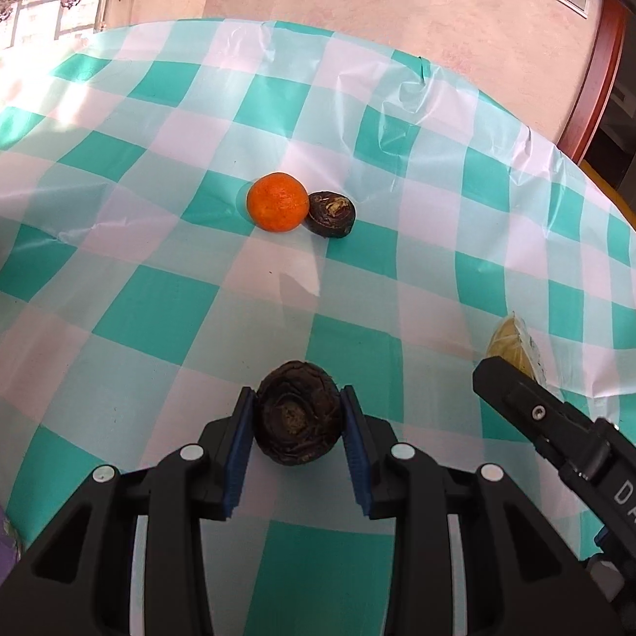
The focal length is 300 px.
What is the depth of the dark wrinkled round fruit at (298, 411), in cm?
11.1
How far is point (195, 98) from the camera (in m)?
0.210
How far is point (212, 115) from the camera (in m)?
0.216
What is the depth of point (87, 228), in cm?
16.8
